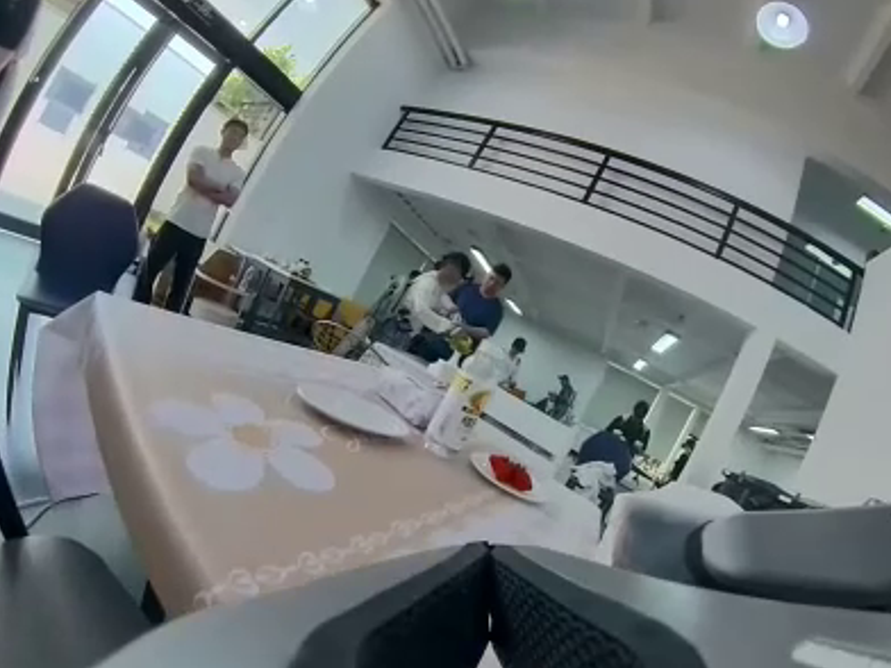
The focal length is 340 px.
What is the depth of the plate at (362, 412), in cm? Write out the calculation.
Real size ≈ 17.5 cm
Edges: (296, 391), (411, 429)
Size in the image = sqrt((411 - 296)^2 + (429 - 391)^2) = 121 px
Distance = focal length * real size / size in the image = 340 * 17.5 / 121 = 49.2 cm
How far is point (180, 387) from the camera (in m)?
0.274
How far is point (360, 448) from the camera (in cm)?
39.6
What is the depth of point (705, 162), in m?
3.117
